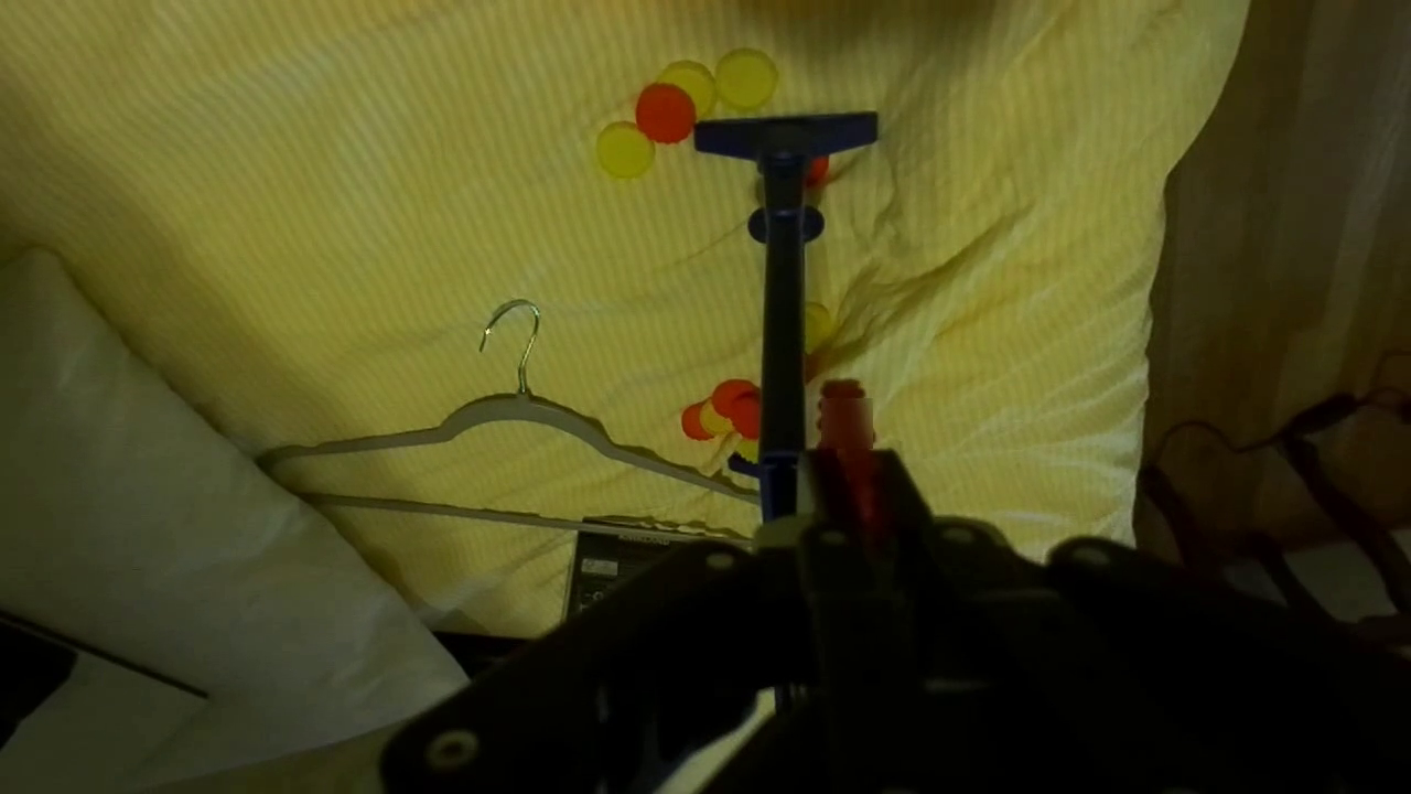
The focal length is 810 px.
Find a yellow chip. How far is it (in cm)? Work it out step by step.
Location: (624, 147)
Edges: (602, 130), (644, 172)
Size in pixels = √((644 − 602)² + (172 − 130)²) = 59 px
Real size ≈ 3.2 cm
Depth = focal length × real size ÷ size in pixels = 810 × 3.2 ÷ 59 = 43.9 cm
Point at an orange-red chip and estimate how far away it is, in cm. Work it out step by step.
Location: (664, 103)
Edges: (635, 113), (695, 113)
Size in pixels = 695 − 635 = 60 px
Real size ≈ 3.2 cm
Depth = focal length × real size ÷ size in pixels = 810 × 3.2 ÷ 60 = 43.2 cm
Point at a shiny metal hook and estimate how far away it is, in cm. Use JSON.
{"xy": [507, 307], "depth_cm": 51.1}
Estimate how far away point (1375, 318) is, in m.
1.562
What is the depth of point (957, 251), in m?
0.452
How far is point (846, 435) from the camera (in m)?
0.165
